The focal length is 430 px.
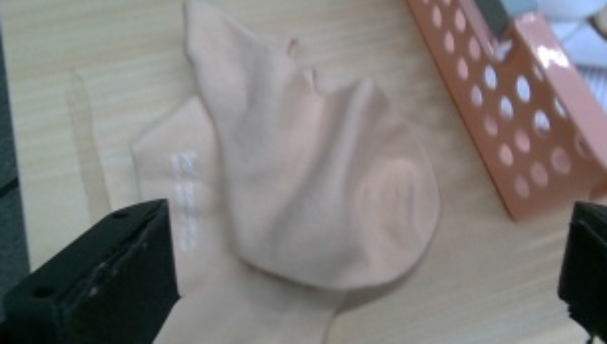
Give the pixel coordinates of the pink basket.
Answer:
[544,108]

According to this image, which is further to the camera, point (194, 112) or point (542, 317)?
point (194, 112)

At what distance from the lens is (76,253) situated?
0.07 m

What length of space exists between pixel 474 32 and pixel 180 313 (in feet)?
0.56

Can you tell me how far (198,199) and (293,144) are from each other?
0.170 ft

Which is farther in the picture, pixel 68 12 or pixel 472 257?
pixel 68 12

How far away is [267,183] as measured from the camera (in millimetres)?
204

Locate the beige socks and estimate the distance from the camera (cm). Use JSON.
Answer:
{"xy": [295, 247], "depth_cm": 19.4}

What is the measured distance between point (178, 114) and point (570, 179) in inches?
6.77

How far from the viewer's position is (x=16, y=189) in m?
0.87

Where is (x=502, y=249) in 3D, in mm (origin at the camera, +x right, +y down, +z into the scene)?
(93, 36, 194)

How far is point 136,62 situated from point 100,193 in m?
0.07

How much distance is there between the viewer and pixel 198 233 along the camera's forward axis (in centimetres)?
19.6

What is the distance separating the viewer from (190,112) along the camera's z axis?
216mm

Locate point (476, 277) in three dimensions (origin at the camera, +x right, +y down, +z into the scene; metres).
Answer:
(0.079, 0.048, 0.190)

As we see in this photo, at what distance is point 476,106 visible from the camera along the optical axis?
0.20 meters

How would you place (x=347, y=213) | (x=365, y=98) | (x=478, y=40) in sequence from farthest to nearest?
(x=365, y=98)
(x=347, y=213)
(x=478, y=40)

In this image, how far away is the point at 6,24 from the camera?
232 millimetres

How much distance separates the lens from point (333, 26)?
234 mm
